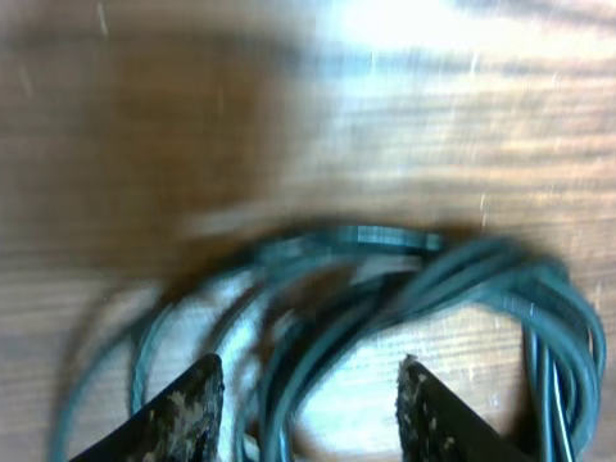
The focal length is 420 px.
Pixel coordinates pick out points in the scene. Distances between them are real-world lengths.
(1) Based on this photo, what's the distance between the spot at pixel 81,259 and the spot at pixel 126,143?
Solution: 0.031 m
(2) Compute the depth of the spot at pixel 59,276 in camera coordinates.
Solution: 0.100 m
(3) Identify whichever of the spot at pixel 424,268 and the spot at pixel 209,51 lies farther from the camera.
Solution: the spot at pixel 424,268
